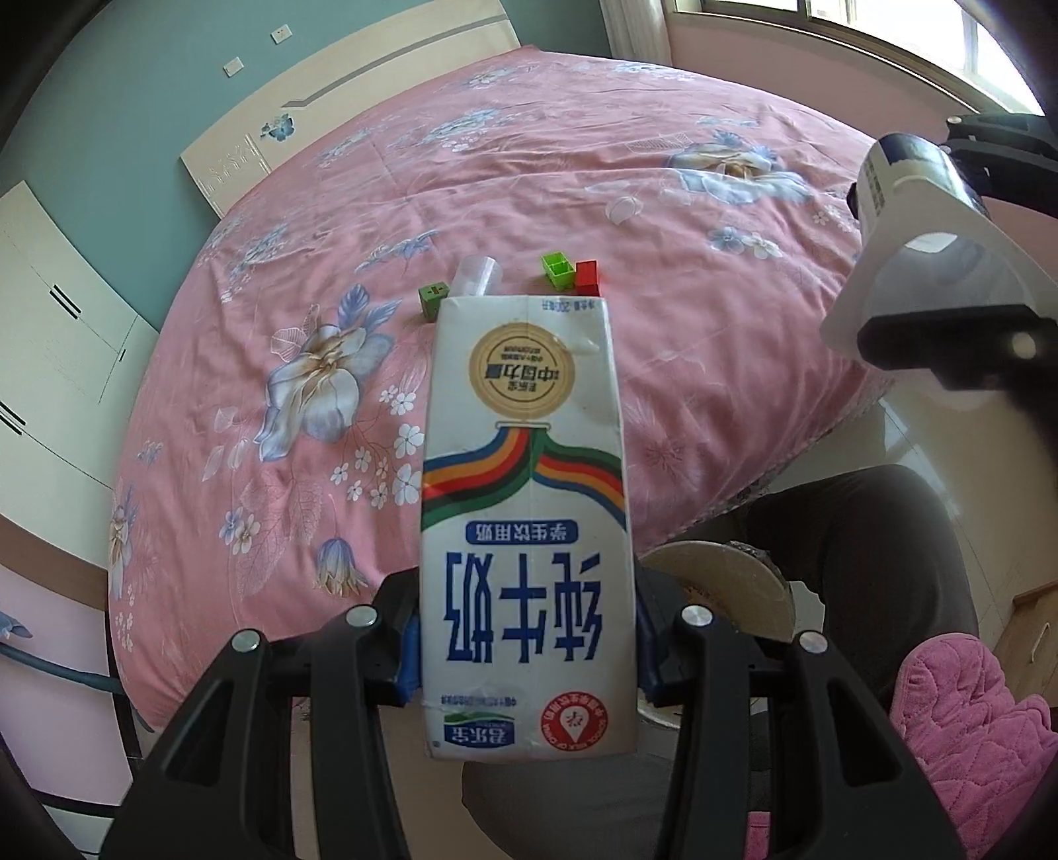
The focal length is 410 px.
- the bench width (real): No bench in this image
- pink bed pixel: (595,165)
